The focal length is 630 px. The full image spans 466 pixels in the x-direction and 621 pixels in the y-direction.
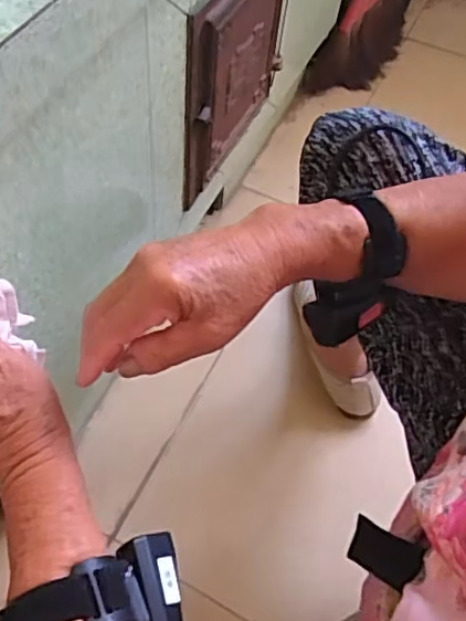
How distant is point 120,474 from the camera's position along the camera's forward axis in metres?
0.820

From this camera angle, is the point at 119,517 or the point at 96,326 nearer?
the point at 96,326

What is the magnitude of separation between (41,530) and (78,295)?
0.865ft

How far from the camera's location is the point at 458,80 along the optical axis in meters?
1.272

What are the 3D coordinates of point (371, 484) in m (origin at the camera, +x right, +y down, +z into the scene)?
(0.169, 0.206, 0.831)

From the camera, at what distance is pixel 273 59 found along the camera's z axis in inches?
31.35

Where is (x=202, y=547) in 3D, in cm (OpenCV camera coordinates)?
(-3.9, 26.8, 78.5)

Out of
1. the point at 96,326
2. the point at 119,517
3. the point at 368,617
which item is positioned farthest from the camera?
the point at 119,517

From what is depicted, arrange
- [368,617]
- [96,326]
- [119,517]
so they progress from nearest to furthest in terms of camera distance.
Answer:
1. [96,326]
2. [368,617]
3. [119,517]

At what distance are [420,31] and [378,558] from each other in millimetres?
1210

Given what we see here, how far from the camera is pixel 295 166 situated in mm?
1109

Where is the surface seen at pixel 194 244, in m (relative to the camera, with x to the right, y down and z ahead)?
(-0.024, -0.043, 0.382)

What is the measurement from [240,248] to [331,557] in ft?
1.704

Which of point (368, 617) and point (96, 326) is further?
point (368, 617)

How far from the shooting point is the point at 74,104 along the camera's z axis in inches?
17.02

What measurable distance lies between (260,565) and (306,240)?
513 millimetres

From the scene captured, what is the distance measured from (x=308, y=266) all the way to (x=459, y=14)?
48.65 inches

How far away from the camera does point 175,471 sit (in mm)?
838

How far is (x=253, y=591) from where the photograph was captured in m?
0.776

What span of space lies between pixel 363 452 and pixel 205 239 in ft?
1.812

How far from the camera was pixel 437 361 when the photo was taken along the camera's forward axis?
0.527 metres

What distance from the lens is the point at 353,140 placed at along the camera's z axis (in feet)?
1.639
